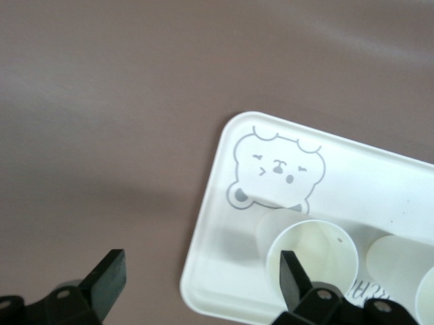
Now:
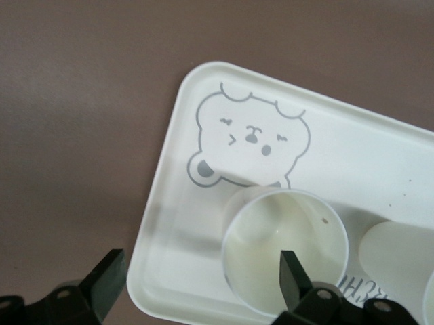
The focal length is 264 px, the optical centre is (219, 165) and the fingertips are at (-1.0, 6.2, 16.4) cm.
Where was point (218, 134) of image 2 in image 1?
[251, 167]
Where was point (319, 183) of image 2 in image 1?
[333, 205]
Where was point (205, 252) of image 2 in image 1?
[242, 261]
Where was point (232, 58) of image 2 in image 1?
[263, 106]
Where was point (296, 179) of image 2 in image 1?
[313, 202]
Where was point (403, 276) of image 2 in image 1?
[402, 281]
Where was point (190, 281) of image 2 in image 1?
[230, 285]
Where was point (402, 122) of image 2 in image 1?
[401, 155]
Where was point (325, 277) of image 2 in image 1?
[340, 283]
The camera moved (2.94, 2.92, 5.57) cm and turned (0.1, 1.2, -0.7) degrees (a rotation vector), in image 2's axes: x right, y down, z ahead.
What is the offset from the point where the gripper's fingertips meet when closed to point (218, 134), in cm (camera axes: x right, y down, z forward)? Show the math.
In image 1: (251, 167)
Lens distortion: small
Corrected for the turn = (251, 167) rotated by (-0.1, -1.2, 0.7) degrees = (245, 168)
Disparity in y = 168 − 134 = 34 px
Pixels from centre = 168 − 165 = 3 px
Depth = (focal length × move down − pixels from centre × move ahead) / disparity = (264 × 2.92 − 3 × 5.57) / 34 = (770.88 − 16.71) / 34 = 754.17 / 34 = 22.2 cm
Right of the camera = (x − centre x) × depth / focal length = (218 − 219) × 22.2 / 264 = -0.1 cm
Down from the camera = (y − centre y) × depth / focal length = (134 − 165) × 22.2 / 264 = -2.6 cm
From the fingertips = (right, down, depth) − fingertips = (-0.1, -2.6, 22.2) − (-1.0, 6.2, 16.4) = (0.9, -8.8, 5.8) cm
Would closing now pinch that exact spot? no
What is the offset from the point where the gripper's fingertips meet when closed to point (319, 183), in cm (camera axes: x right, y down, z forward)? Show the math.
In image 1: (333, 205)
Lens distortion: small
Corrected for the turn = (333, 205) rotated by (-0.1, -1.2, 0.7) degrees = (326, 206)
Disparity in y = 206 − 183 = 23 px
Pixels from centre = 206 − 165 = 41 px
Depth = (focal length × move down − pixels from centre × move ahead) / disparity = (264 × 2.92 − 41 × 5.57) / 23 = (770.88 − 228.37) / 23 = 542.51 / 23 = 23.6 cm
Right of the camera ≈ 9.1 cm
Down from the camera ≈ 1.7 cm
From the fingertips = (right, down, depth) − fingertips = (9.1, 1.7, 23.6) − (-1.0, 6.2, 16.4) = (10.1, -4.5, 7.2) cm
Would closing now pinch that exact spot? no
